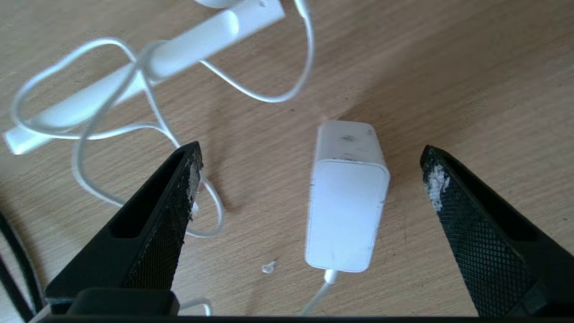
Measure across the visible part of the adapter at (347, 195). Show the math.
Actual span ≈ 6.6 cm
Endpoints: (337, 270), (358, 122)
Apparent span = sqrt((358 - 337)^2 + (270 - 122)^2) = 149 px
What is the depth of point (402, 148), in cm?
15.2
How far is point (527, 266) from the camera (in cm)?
6.2
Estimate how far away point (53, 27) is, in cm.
17.2
